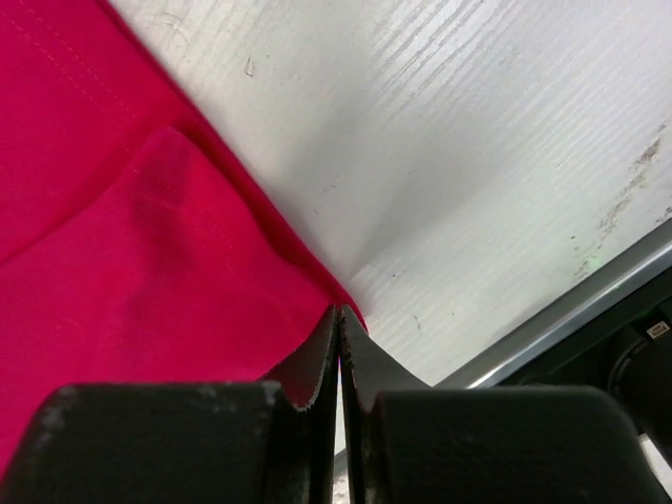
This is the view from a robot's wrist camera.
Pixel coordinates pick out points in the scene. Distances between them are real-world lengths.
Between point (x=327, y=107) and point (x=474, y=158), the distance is 5 centimeters.
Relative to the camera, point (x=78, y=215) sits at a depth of 14 centimeters.
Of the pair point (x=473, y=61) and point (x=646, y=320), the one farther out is point (x=646, y=320).
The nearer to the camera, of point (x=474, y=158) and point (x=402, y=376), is point (x=402, y=376).
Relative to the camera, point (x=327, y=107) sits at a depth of 12 centimeters.
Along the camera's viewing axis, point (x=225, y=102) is 12 centimeters out.
